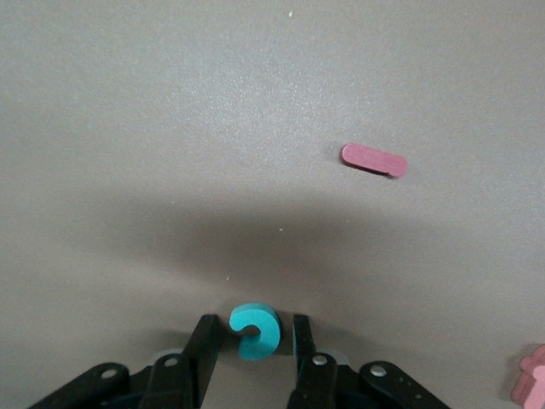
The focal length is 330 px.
Relative to the camera, the spot at pixel (34,190) sits at a depth of 0.147 meters.
The spot at pixel (213,187) appears at a camera distance of 0.147 meters.
Measured point to point, the spot at pixel (112,110) and the spot at pixel (347,104) are 0.102 meters apart.
The z-distance from the camera to the spot at pixel (67,364) is 0.157 meters.
The estimated depth of the spot at pixel (371,283) from the camera is 0.153 meters.
